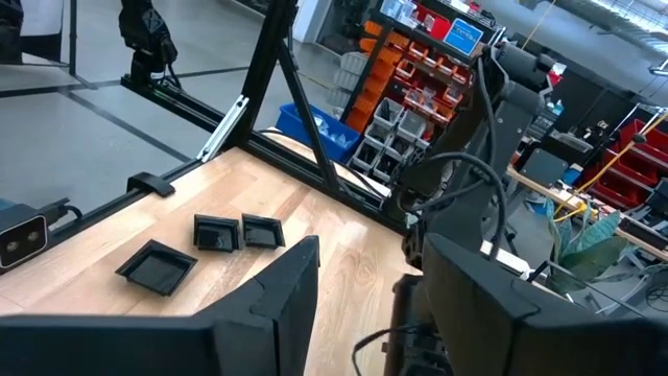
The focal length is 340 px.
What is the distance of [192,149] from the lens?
2.220 meters

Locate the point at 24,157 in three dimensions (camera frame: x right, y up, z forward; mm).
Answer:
(-1465, 156, 1571)

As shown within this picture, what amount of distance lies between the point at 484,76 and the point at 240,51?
4265 mm

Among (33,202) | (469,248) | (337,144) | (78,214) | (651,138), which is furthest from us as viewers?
(651,138)

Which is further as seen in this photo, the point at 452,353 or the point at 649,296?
the point at 649,296

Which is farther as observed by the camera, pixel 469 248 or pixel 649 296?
pixel 649 296

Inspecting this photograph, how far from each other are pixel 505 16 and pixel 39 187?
494.4 centimetres

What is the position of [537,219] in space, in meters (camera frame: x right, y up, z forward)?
(1.972, -0.290, 3.275)

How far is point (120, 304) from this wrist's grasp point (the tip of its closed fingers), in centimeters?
34.2

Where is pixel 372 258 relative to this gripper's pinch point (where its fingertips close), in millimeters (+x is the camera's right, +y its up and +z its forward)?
(54, -101, 481)

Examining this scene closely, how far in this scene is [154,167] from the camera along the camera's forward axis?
191.3 centimetres

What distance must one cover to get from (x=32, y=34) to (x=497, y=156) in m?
2.733

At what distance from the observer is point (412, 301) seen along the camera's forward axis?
321 millimetres

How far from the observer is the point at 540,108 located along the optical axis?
367 millimetres

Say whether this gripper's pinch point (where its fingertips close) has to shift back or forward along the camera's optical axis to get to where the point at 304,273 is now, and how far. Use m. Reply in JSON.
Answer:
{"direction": "back", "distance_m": 0.031}

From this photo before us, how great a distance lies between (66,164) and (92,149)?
0.188m

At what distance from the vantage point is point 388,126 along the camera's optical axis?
2.293 m

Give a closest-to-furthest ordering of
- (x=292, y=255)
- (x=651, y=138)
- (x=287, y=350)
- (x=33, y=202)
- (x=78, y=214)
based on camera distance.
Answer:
(x=287, y=350) < (x=292, y=255) < (x=78, y=214) < (x=33, y=202) < (x=651, y=138)

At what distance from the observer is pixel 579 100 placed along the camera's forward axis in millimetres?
3786

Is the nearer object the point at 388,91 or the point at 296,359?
the point at 296,359

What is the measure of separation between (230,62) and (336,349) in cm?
382.3

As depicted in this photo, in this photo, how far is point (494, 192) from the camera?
0.363 m

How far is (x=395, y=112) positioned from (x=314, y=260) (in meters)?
2.335

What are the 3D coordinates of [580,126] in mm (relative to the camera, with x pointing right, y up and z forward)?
(2822, 728, 3837)

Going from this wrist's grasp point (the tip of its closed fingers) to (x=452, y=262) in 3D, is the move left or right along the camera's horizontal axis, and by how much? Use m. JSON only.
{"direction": "right", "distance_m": 0.018}

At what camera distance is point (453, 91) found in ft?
6.880

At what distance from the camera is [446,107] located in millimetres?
2134
